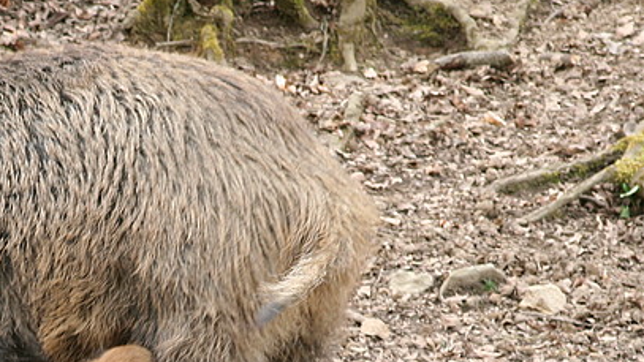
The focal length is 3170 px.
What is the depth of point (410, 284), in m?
17.031
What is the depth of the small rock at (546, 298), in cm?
1654.7
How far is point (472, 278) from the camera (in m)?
16.953
